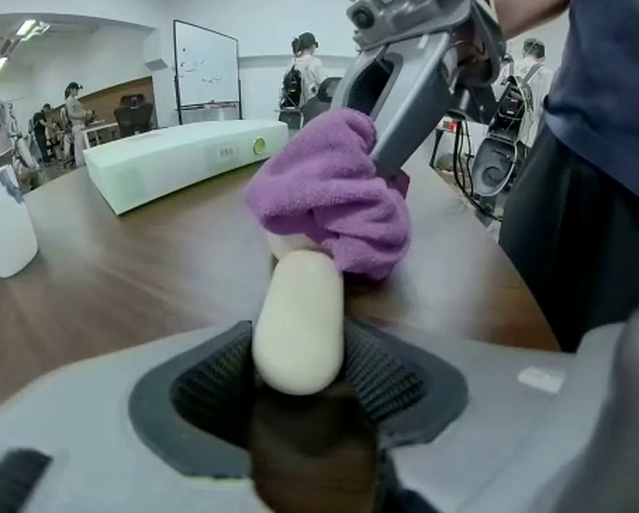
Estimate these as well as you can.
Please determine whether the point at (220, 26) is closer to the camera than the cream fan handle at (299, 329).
No.

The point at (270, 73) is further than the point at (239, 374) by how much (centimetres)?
218.2

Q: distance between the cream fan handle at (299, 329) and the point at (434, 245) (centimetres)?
16.3

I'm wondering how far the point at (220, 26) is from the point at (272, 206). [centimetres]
378.4

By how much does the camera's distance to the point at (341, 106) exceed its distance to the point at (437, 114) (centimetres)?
3.3

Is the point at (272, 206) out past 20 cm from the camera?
No.

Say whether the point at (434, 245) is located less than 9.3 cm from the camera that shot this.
No.

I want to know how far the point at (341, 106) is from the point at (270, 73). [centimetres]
331.4

